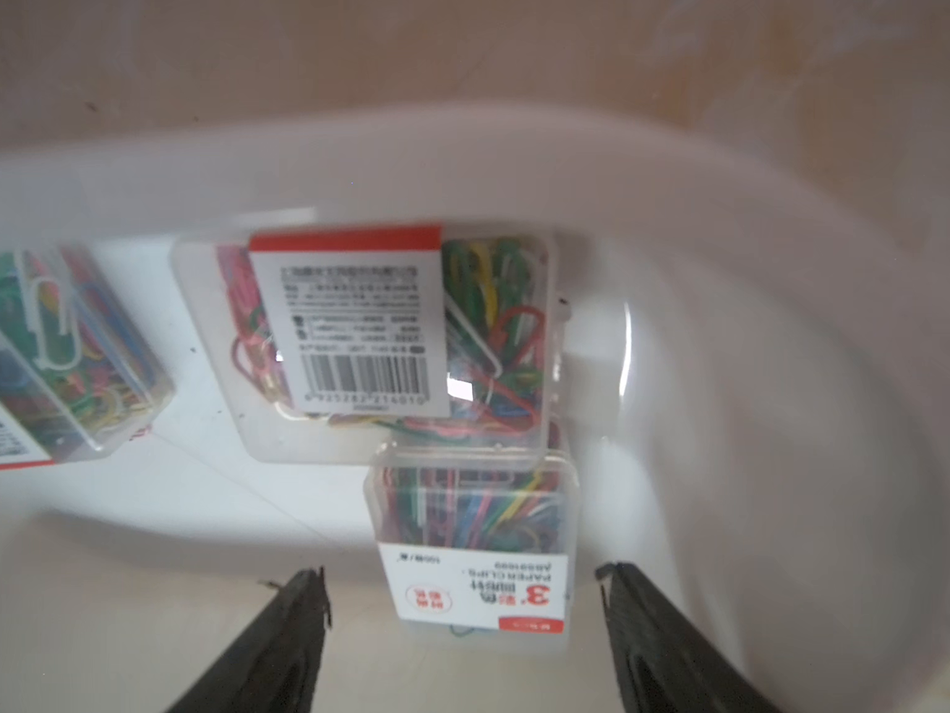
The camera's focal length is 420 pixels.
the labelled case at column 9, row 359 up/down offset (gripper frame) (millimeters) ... up by 45
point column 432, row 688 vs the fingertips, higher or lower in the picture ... lower
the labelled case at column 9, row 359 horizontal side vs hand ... left
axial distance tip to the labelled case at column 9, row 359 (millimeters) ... 25
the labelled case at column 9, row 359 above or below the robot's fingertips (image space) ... above
